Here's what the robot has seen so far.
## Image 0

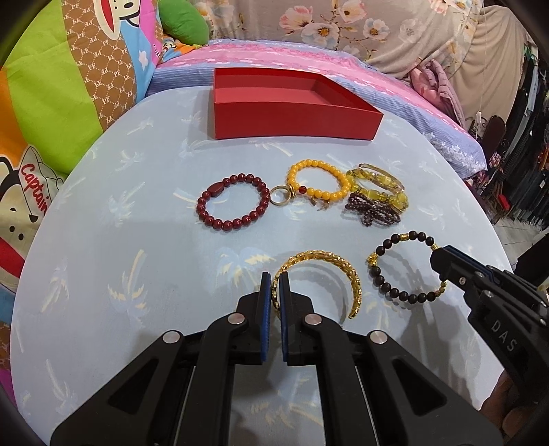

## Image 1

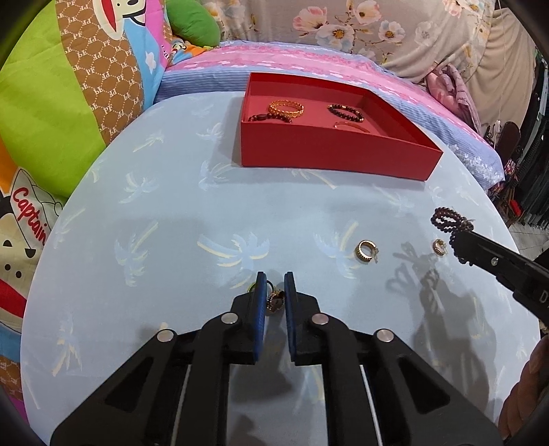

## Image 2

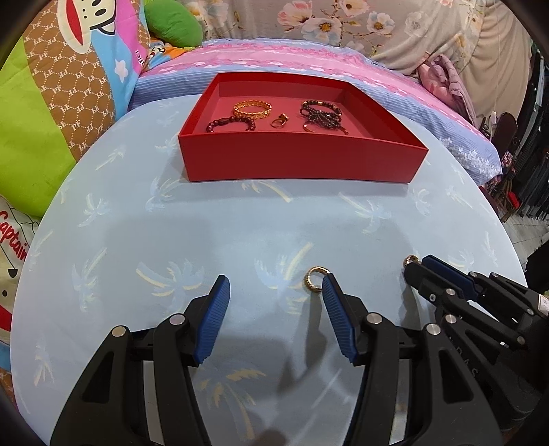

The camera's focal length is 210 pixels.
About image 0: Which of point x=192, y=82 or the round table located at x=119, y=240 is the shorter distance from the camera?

The round table located at x=119, y=240

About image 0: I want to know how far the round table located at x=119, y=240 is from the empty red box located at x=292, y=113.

9 inches

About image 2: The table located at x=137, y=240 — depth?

5 inches

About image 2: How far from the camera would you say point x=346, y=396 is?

3 inches

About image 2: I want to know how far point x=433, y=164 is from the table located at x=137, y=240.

15 inches

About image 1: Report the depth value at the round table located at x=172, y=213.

6 inches

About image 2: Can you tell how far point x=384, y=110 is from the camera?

9 inches

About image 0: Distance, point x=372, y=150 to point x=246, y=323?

11 inches

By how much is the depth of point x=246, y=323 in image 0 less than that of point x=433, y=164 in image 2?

7 inches

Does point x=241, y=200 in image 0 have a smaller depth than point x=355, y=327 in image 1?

Nope

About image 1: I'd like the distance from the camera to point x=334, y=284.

5 inches

